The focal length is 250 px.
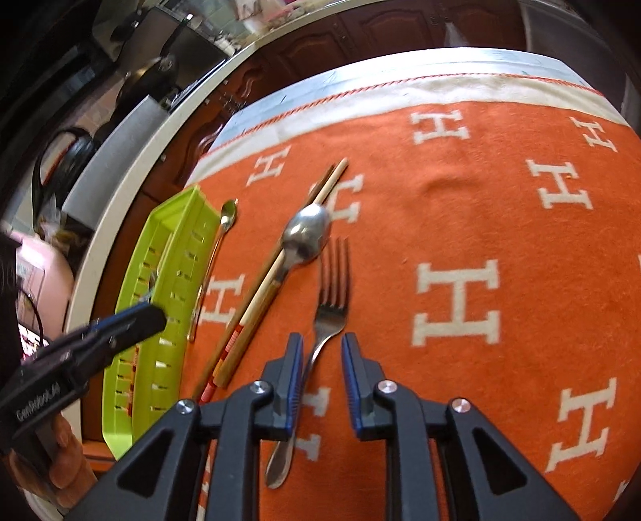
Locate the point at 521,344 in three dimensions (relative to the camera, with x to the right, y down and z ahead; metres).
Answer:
(0.097, 0.033, 0.087)

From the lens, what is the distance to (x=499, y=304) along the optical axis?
0.099 m

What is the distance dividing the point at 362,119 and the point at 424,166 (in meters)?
0.097

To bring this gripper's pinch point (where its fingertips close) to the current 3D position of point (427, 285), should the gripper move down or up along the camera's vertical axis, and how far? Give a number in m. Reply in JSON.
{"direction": "up", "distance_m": 0.032}

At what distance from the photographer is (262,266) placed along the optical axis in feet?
0.586

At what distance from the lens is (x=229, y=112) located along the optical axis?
561mm

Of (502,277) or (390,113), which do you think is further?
(390,113)

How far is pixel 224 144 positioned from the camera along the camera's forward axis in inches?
13.23

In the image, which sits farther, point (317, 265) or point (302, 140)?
point (302, 140)

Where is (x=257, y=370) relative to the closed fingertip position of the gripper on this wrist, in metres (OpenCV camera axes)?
(-0.043, 0.025, 0.020)

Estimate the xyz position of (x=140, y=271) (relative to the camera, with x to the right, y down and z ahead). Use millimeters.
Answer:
(-222, -6, 241)

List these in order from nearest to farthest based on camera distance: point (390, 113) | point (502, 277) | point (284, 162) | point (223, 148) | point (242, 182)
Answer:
point (502, 277) → point (390, 113) → point (284, 162) → point (242, 182) → point (223, 148)

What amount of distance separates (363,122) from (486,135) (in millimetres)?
115

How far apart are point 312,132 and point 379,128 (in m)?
0.077

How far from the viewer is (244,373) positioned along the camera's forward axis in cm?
15.3

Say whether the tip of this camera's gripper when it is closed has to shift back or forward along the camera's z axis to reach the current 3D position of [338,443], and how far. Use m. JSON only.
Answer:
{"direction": "back", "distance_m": 0.020}

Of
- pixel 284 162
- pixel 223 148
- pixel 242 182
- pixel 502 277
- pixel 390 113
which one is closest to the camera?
pixel 502 277

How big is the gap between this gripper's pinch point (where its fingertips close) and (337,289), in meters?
0.033

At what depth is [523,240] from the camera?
4.02 inches

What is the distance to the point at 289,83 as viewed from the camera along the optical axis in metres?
0.810

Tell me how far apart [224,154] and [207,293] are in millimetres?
230

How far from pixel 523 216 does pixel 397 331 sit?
0.340 ft

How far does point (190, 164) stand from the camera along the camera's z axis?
0.470m

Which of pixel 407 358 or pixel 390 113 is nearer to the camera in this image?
pixel 407 358

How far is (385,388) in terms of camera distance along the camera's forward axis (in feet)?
0.254

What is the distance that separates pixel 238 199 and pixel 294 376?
0.207 meters

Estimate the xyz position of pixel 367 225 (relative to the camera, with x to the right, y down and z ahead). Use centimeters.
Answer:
(3.0, -3.3, 15.4)
